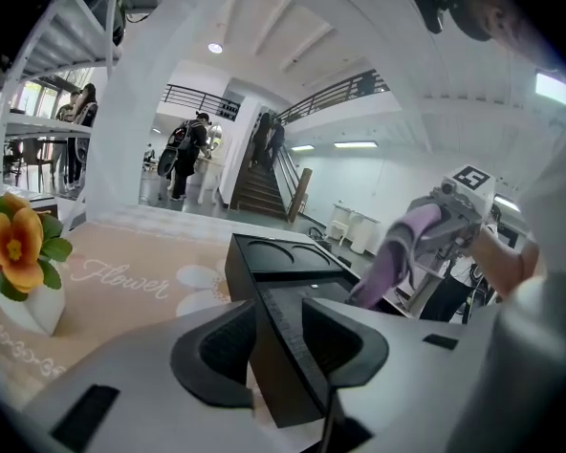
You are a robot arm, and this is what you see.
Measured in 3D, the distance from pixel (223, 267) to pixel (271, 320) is 19.9 centimetres.
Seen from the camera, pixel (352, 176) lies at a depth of 338.6 centimetres.
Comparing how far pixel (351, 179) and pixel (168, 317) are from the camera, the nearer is pixel (168, 317).
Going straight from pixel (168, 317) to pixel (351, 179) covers 400.8 centimetres.
